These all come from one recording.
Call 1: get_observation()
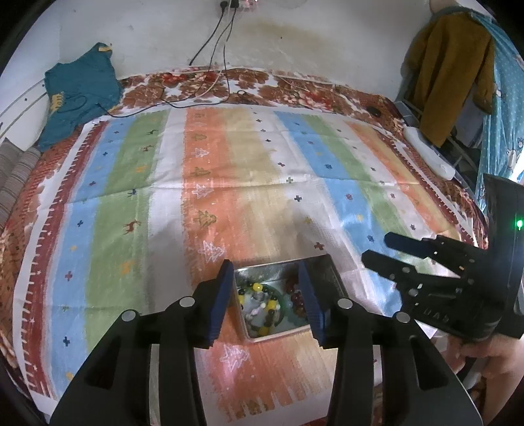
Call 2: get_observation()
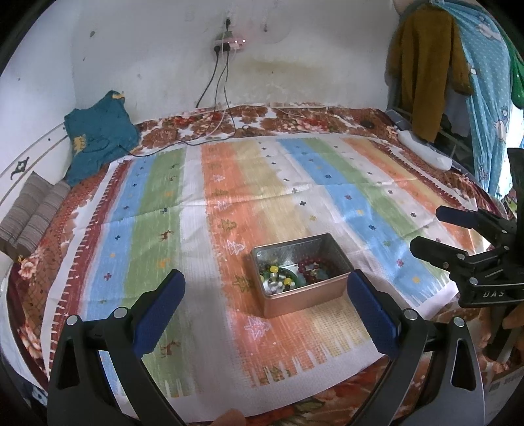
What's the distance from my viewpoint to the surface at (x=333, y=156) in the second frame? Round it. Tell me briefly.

About 72 centimeters.

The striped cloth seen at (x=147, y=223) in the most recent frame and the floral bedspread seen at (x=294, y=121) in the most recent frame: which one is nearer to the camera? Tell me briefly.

The closer one is the striped cloth.

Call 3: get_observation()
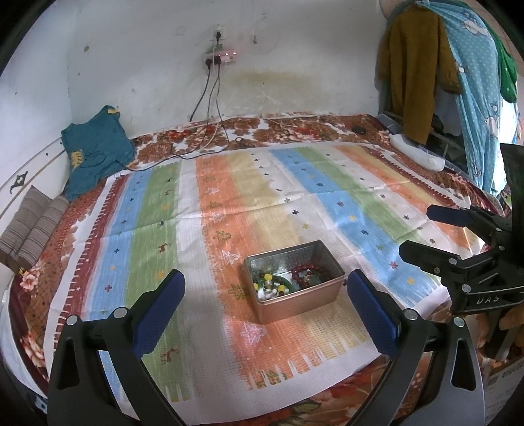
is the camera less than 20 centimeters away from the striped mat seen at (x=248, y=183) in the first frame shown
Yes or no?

No

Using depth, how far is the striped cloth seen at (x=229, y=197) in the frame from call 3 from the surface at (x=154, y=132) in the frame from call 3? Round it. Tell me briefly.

76 centimeters

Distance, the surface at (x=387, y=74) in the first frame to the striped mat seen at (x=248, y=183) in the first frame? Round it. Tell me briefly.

Somewhere around 128 centimeters.

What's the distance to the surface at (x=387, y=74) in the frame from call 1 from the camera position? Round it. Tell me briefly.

The depth is 89 centimeters.

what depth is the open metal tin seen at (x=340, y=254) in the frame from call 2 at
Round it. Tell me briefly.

I'd say 30 centimeters.

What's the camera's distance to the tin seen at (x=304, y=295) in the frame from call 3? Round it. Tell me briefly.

Depth: 26 centimeters.

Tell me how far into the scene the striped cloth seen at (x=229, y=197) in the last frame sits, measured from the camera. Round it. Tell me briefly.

Depth: 56 centimeters.

